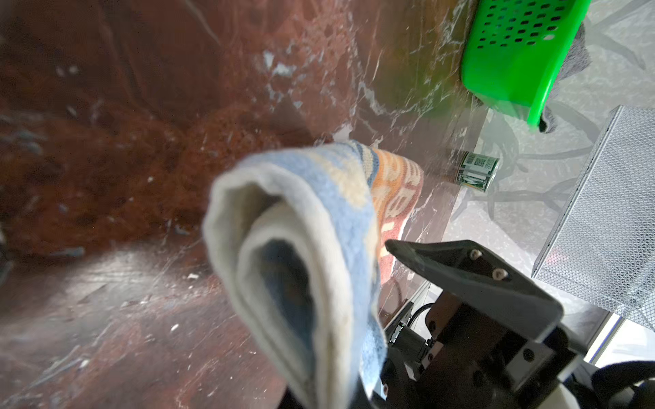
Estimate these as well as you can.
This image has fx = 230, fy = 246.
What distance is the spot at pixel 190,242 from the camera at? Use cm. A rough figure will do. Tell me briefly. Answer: 10 cm or so.
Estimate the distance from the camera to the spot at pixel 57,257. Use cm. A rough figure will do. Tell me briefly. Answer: Around 7 cm.
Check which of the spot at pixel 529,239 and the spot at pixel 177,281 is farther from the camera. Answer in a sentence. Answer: My answer is the spot at pixel 529,239.
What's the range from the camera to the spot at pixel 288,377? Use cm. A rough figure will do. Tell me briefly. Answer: Around 7 cm.
